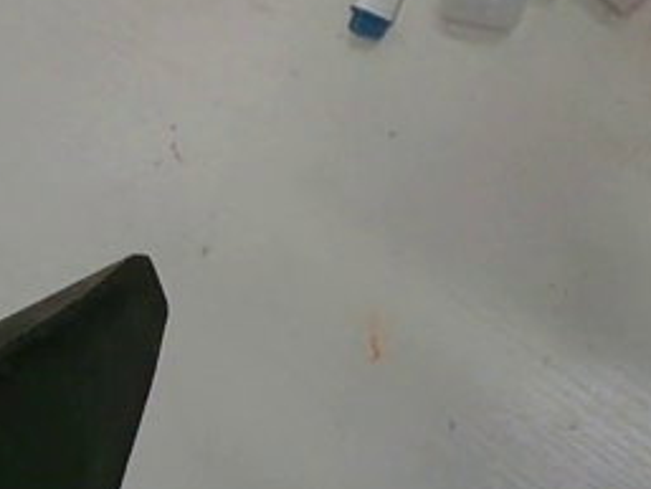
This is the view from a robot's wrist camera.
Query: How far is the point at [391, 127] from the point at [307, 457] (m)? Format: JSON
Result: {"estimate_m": 0.10}
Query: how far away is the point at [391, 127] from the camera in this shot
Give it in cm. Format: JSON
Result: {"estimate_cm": 29}
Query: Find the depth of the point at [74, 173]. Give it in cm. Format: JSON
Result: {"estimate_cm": 34}
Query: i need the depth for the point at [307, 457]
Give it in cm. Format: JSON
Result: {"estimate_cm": 31}
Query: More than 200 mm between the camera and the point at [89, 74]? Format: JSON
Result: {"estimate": true}
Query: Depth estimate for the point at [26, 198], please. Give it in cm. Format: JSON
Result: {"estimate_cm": 35}
